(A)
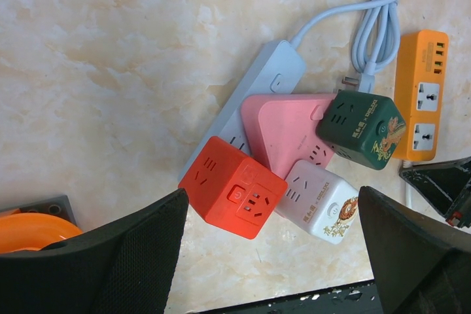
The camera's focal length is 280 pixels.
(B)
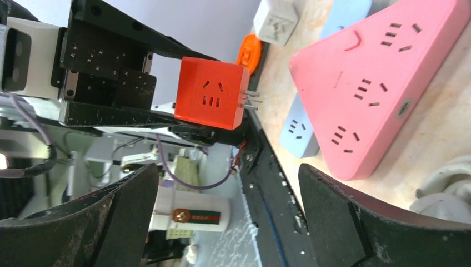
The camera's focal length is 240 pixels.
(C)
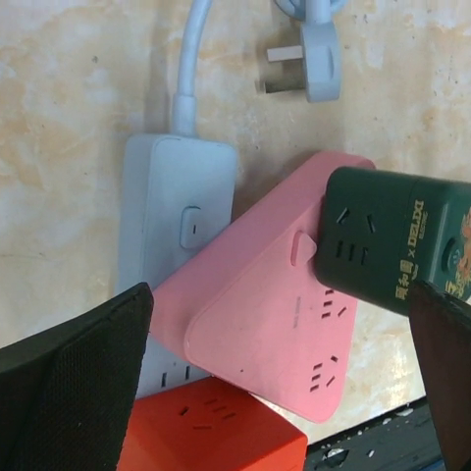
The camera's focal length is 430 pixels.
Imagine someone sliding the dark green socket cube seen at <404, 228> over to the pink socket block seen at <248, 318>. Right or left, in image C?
Left.
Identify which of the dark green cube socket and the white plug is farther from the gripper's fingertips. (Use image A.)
The dark green cube socket.
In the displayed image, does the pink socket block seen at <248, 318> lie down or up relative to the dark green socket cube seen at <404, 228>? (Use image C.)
Down.
